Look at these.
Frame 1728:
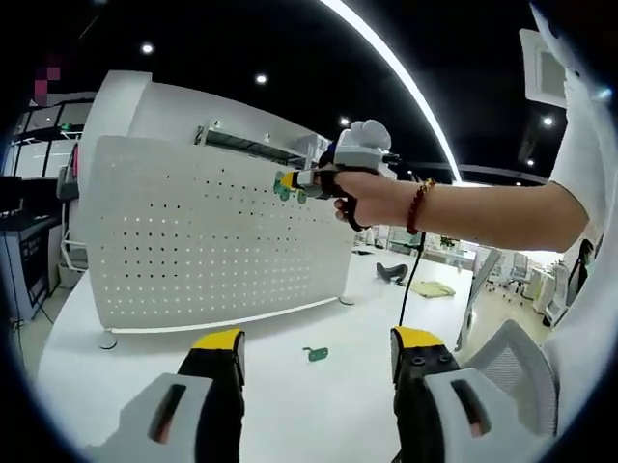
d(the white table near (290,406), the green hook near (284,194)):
16.4 inches
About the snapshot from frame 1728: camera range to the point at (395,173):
209.6 inches
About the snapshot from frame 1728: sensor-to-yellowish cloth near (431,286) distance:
34.2 inches
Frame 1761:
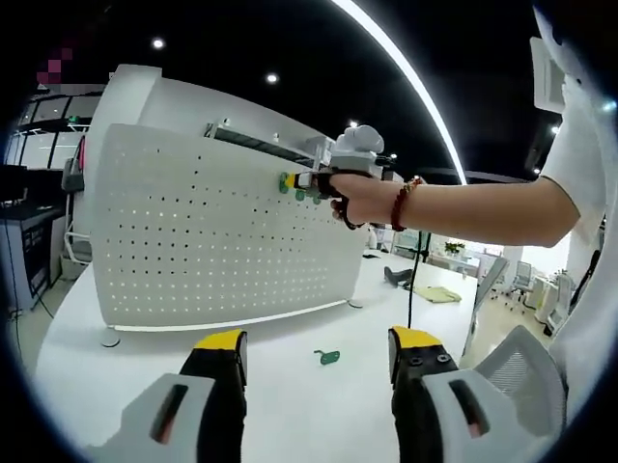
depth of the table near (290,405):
8.5 inches
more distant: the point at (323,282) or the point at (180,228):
the point at (323,282)
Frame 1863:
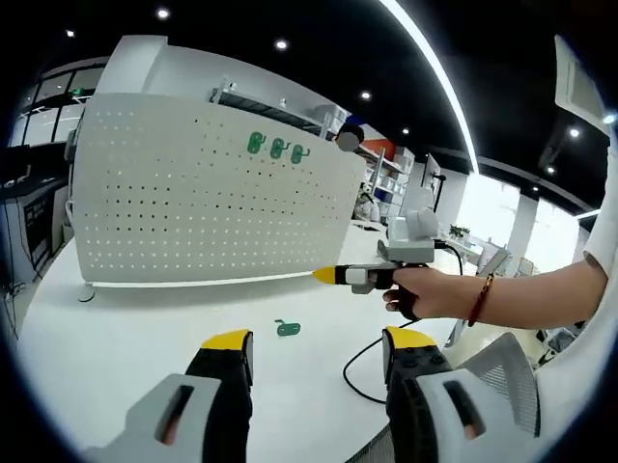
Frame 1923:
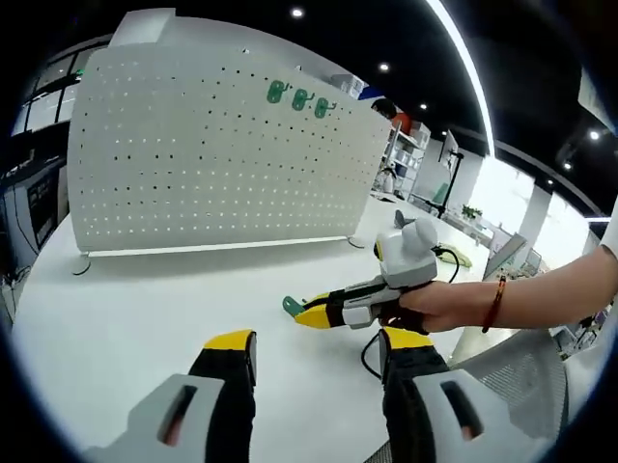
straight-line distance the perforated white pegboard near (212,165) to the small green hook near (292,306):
10.2 inches
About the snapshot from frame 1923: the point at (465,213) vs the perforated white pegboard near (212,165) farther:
the point at (465,213)
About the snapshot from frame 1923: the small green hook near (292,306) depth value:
11.0 inches
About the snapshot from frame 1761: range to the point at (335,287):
23.8 inches
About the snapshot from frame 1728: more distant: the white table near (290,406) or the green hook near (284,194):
the green hook
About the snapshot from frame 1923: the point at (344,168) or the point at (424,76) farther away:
the point at (424,76)
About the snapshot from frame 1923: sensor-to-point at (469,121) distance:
117.1 inches
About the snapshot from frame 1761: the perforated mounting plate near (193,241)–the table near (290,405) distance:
12.2 inches
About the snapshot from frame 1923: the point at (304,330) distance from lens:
10.5 inches
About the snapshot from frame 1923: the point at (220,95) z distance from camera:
9.5 inches
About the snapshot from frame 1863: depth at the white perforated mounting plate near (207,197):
13.5 inches
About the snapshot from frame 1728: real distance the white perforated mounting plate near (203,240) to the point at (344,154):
11.5 inches
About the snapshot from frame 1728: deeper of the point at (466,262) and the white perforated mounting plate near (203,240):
the point at (466,262)
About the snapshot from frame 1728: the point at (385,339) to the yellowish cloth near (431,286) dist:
23.1 inches
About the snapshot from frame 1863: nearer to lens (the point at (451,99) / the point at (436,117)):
the point at (451,99)
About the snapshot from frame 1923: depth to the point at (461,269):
25.6 inches
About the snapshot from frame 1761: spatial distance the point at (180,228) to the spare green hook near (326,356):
13.7 inches
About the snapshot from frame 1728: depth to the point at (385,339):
17.3 inches
